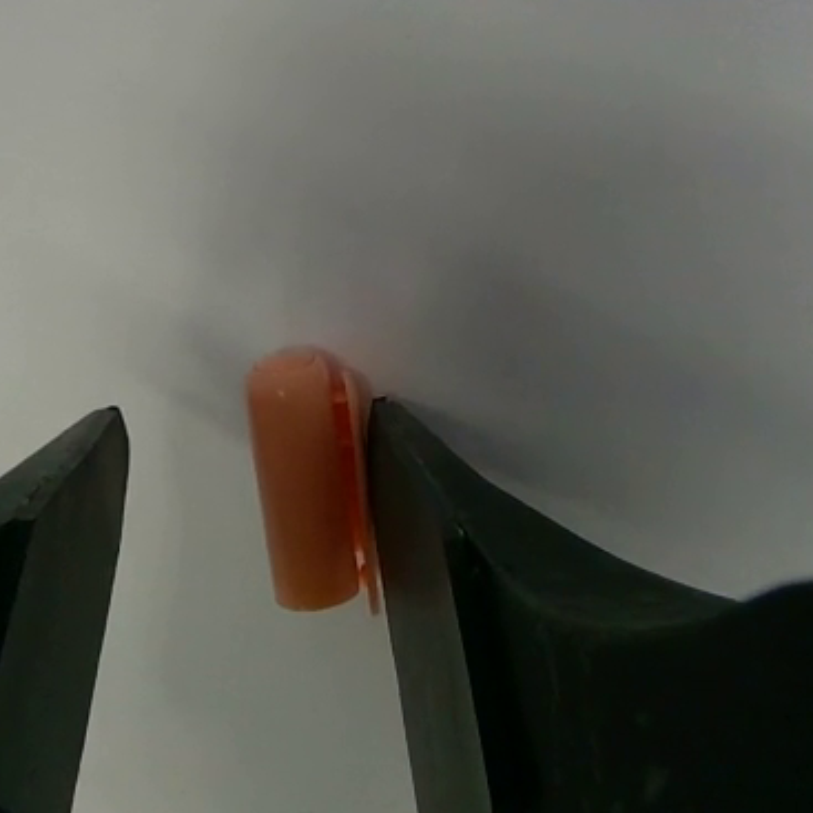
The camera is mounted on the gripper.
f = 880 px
<question>How far are you from the orange marker @ 306,397? Measure from the fingertips. (Unit: cm) Tell me briefly.</question>
<answer>Roughly 1.5 cm.</answer>
